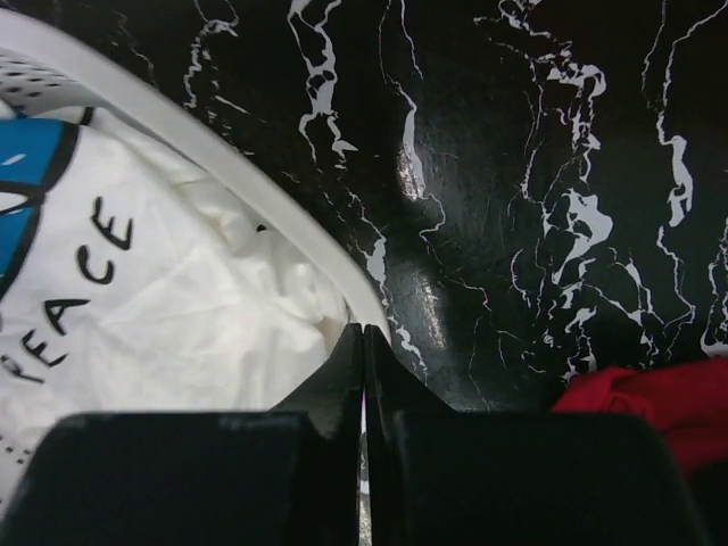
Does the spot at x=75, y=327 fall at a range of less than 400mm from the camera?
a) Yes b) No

a

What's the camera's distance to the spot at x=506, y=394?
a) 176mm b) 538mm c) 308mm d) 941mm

c

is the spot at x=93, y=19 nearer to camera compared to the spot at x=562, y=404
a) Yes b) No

a

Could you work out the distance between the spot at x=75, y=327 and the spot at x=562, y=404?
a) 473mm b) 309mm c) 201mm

b

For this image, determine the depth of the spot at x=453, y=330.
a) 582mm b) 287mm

b

